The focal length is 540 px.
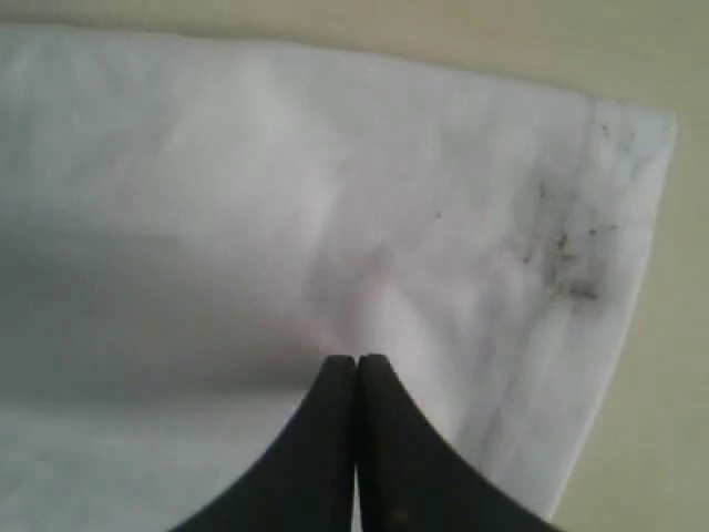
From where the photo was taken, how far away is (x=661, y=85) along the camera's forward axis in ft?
0.495

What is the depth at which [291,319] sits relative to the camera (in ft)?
0.495

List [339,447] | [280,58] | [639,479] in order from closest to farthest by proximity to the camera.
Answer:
1. [339,447]
2. [639,479]
3. [280,58]

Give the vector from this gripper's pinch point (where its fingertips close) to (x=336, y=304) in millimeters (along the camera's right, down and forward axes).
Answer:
(-6, -17, 30)

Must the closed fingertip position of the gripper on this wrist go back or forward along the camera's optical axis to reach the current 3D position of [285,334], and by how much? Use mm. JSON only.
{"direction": "forward", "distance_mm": 30}

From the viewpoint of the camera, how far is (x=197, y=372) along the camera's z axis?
0.152 metres

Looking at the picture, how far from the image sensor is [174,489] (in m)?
0.150

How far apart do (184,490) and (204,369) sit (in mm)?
33

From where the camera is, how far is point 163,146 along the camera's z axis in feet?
0.516

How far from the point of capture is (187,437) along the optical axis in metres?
0.152

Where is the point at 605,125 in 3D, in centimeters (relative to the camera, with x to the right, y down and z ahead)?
(6.9, -3.2, 15.0)

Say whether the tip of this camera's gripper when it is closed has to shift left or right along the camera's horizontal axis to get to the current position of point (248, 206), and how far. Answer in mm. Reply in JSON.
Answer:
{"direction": "left", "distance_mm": 31}

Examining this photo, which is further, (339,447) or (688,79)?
(688,79)

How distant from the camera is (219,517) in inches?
2.47

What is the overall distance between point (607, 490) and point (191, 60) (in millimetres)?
162

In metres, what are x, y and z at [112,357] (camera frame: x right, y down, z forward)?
(-0.068, 0.032, 0.155)

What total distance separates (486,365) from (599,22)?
101 mm

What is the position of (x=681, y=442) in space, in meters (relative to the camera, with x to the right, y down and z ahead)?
(0.082, 0.049, 0.137)

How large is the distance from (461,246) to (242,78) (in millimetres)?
79

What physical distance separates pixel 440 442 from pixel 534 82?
111 millimetres

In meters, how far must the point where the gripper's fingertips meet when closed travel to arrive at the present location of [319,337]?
0.033

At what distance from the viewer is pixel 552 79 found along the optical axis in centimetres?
15.5

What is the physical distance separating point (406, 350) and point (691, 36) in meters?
0.117

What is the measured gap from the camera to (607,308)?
0.143 metres

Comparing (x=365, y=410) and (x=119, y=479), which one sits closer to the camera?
(x=365, y=410)

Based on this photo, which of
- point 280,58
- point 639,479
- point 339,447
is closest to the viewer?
point 339,447

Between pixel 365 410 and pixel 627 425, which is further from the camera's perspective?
pixel 627 425
